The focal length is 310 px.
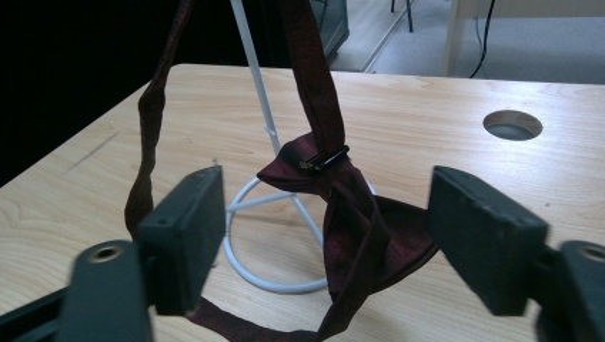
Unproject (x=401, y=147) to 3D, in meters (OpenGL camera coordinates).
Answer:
(0.099, 0.023, -0.307)

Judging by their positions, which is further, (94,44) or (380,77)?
(94,44)

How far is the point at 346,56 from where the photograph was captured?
193.0 centimetres

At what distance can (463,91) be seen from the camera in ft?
1.16

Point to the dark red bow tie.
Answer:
[357, 214]

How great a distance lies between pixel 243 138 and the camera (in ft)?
1.21

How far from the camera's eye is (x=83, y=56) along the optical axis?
0.81 meters

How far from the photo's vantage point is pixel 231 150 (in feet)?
1.17

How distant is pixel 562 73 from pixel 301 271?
5.638ft

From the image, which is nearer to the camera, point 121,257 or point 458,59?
point 121,257

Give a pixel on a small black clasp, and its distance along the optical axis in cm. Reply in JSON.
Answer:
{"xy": [324, 157], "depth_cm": 13.6}

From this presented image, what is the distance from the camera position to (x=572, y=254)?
62mm

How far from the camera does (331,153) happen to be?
133 millimetres

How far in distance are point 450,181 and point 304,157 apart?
0.282 feet

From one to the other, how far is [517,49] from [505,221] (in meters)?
1.98

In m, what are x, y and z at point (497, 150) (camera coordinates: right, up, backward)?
(0.177, 0.019, -0.280)

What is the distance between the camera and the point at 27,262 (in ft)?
0.96

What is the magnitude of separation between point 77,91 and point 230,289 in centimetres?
85.0

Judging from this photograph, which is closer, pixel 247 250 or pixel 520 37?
pixel 247 250
